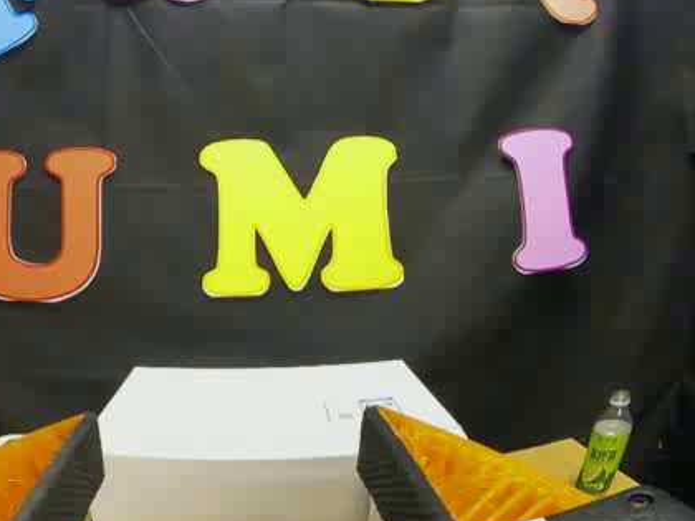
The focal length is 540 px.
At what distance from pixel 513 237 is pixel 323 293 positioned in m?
0.363

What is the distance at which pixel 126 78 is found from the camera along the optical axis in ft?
2.515

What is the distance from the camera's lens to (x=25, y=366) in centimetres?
74.3

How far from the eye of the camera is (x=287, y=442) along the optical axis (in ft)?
1.615

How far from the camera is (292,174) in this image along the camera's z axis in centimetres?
85.6

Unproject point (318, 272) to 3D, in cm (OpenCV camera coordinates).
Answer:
(-4.7, 2.2, 88.4)

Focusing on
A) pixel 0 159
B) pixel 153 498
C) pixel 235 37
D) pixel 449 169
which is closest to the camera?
pixel 153 498

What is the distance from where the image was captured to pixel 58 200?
0.749 metres

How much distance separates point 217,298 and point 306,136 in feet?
1.110

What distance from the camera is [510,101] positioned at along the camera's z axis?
91.9 centimetres

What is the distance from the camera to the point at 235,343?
2.803ft

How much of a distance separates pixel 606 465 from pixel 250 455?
0.497 metres

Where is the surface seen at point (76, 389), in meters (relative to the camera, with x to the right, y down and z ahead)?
(-0.433, 0.259, 0.774)

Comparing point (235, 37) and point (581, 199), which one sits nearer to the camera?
point (235, 37)

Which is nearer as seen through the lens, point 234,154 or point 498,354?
point 234,154

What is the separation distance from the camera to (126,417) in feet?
1.698

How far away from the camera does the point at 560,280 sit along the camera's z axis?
95.4cm

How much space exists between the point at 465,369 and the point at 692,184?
660mm

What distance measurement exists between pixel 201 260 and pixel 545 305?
2.074 feet

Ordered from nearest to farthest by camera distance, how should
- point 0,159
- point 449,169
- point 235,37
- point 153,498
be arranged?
1. point 153,498
2. point 0,159
3. point 235,37
4. point 449,169

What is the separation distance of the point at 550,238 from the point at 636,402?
0.486 meters

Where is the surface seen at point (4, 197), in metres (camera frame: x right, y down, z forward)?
(-0.549, -0.103, 0.717)

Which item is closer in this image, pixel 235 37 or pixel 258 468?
pixel 258 468
